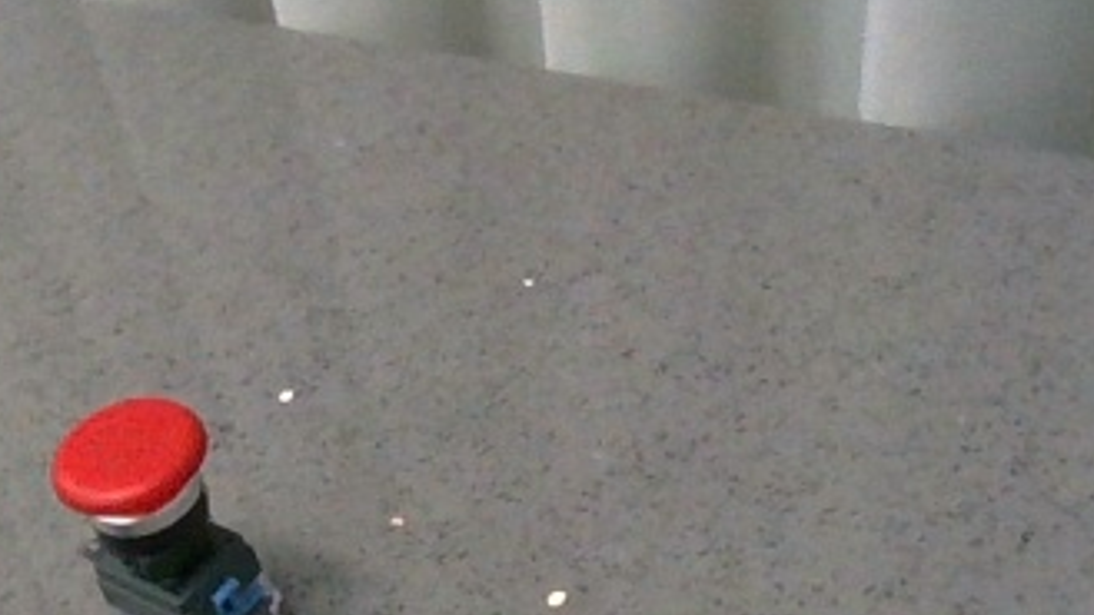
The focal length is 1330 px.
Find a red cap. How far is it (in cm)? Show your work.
Position in the image: (134, 453)
Endpoints: (54, 458), (201, 458)
Size in the image = 201 - 54 = 147 px
Actual size ≈ 3.6 cm
Distance from the camera = focal length × actual size / size in the image = 1330 × 3.6 / 147 = 32.6 cm
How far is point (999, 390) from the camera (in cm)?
39.3
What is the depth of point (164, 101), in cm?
63.6
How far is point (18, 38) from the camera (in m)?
0.73
